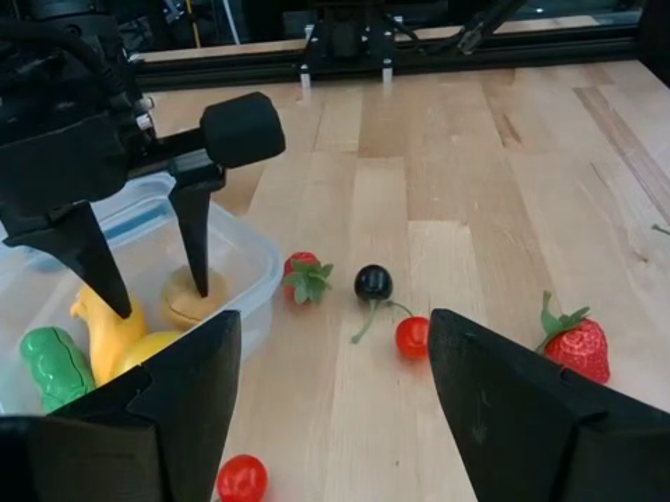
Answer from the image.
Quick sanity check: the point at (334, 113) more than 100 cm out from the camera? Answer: no
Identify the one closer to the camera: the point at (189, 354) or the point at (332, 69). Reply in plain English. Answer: The closer one is the point at (189, 354).
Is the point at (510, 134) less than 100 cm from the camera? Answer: yes
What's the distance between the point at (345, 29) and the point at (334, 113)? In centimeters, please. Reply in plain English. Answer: It's about 13.0 cm.
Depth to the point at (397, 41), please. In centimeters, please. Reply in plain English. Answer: Looks like 62.7 cm.
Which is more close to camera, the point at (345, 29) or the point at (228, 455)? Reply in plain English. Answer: The closer one is the point at (228, 455).
